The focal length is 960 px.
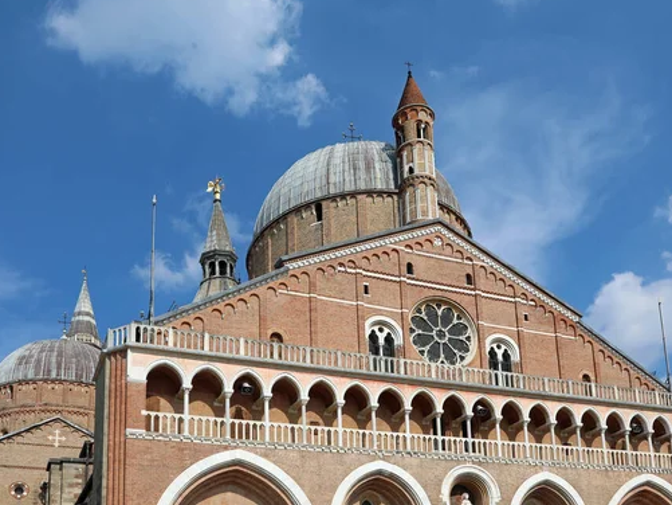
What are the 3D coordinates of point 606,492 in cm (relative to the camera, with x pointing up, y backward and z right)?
(-905, -3652, 1024)

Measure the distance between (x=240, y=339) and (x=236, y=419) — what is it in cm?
262

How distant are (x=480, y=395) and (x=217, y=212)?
81.4ft

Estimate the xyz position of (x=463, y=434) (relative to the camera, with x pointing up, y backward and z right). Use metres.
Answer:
(-6.73, -35.69, 4.72)

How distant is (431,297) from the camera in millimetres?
37710

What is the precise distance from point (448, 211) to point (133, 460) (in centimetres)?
2557

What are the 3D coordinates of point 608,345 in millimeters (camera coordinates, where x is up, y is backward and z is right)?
(-3911, -40571, 11419)

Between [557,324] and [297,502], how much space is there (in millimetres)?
14722

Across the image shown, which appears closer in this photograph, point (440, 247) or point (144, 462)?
point (144, 462)

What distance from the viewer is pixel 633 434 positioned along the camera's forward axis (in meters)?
39.5

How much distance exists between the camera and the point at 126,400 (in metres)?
29.1

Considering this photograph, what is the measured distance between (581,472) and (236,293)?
14.7 metres

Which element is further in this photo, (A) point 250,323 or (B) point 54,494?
(B) point 54,494

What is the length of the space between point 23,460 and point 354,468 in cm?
2420

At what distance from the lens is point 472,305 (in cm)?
3839

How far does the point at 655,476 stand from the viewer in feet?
124

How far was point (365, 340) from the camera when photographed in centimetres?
3531

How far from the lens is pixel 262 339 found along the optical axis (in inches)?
1304

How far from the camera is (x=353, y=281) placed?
36072 mm

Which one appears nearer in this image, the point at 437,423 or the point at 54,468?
the point at 437,423

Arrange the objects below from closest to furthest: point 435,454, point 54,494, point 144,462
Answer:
point 144,462 < point 435,454 < point 54,494

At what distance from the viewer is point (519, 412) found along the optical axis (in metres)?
36.2

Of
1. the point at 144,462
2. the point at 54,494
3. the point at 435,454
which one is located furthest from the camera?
the point at 54,494
